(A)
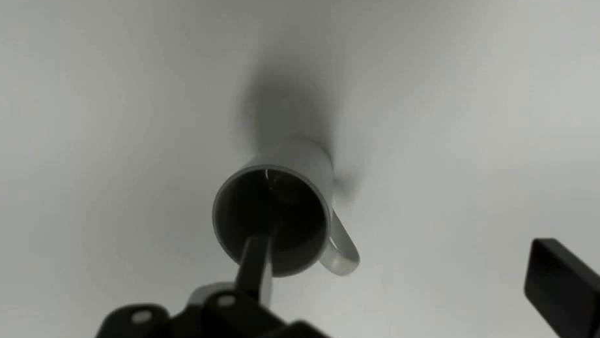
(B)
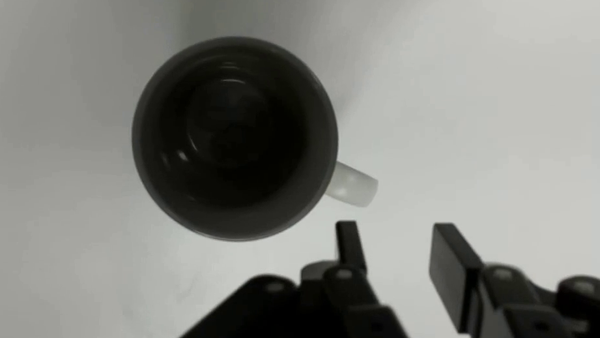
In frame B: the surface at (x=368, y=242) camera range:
36cm.
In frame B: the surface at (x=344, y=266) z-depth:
13cm.
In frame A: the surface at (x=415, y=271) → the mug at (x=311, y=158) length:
17cm.
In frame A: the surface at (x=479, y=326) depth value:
48cm.
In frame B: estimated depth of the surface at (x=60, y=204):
32cm.
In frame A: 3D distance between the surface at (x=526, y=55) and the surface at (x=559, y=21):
3cm.
